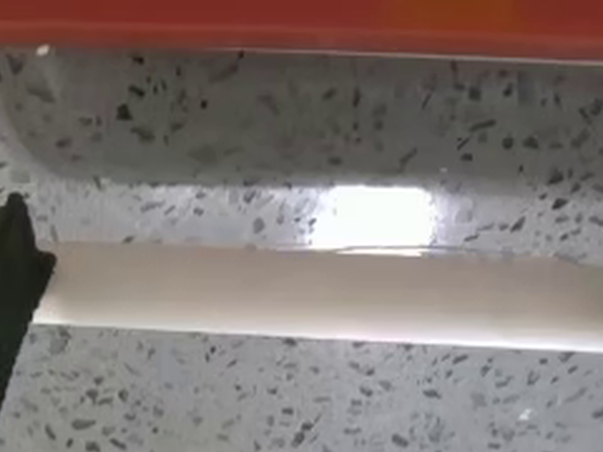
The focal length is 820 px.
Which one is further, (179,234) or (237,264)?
(179,234)

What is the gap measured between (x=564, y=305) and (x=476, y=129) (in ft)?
0.13

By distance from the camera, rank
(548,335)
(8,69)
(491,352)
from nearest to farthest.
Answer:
(548,335) → (8,69) → (491,352)

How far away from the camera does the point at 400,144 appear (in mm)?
153

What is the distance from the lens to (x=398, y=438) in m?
0.18

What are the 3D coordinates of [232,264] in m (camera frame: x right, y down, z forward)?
(-0.011, 0.006, 0.130)

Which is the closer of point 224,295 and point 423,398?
point 224,295

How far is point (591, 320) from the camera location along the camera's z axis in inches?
4.95

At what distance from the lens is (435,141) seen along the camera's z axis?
15.3 cm

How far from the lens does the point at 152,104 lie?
5.90 inches

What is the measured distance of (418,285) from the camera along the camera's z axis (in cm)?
12.8

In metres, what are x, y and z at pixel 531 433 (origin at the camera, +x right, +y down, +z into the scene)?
(0.051, 0.047, 0.182)

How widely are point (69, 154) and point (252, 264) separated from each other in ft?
0.15

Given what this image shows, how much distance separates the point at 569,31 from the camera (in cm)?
8.5

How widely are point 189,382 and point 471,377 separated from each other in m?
0.06

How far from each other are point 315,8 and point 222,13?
0.01 m

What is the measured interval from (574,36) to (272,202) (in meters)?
0.08

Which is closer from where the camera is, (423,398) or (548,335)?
(548,335)

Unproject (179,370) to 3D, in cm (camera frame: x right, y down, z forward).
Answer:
(-2.7, 3.1, 17.5)

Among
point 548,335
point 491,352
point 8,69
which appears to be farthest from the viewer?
point 491,352

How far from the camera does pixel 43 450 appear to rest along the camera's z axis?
0.18m

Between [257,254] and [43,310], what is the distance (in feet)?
0.12

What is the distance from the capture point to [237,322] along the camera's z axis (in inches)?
4.98
